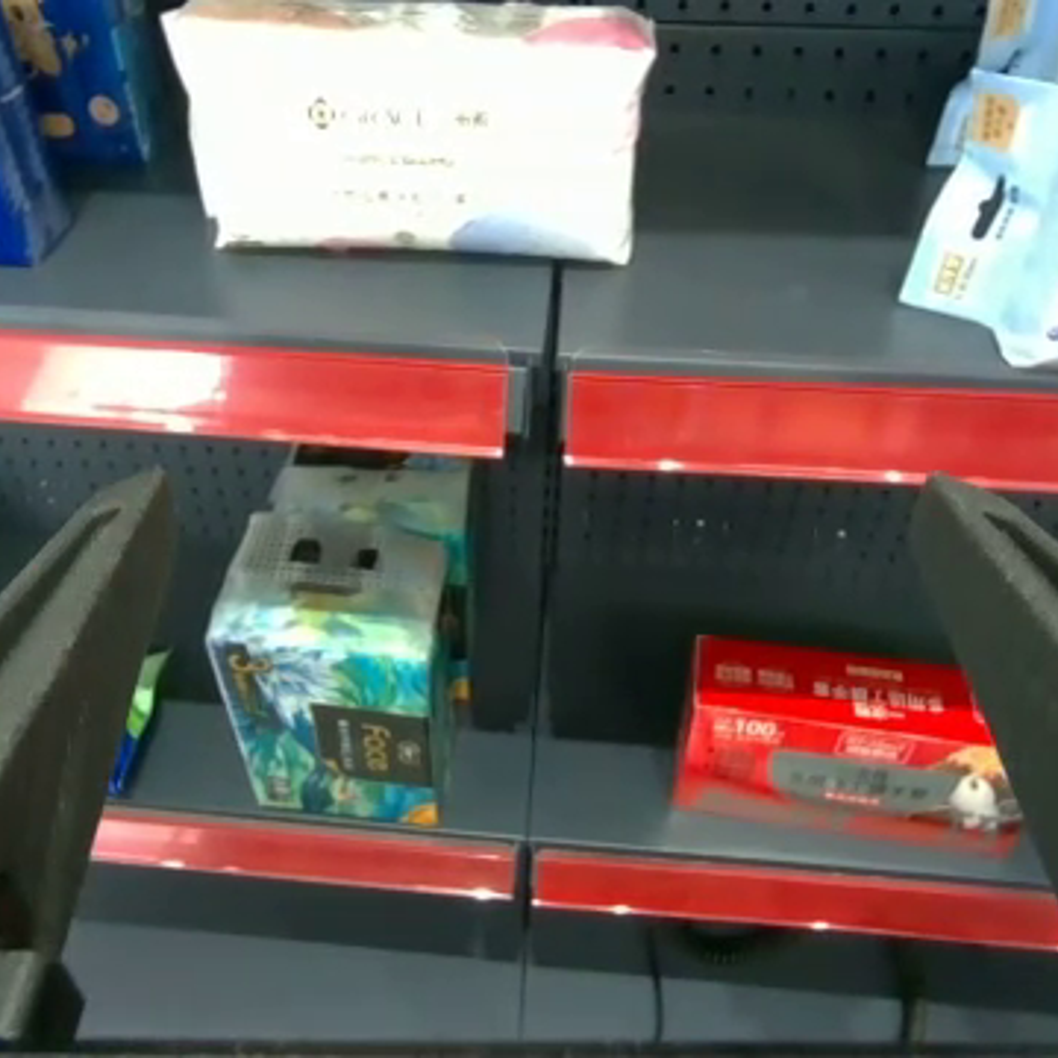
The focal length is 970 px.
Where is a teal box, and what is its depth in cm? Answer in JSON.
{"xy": [324, 648], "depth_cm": 55.7}
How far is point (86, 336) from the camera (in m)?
0.412
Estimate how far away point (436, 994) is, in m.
0.842
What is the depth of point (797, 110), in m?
0.596
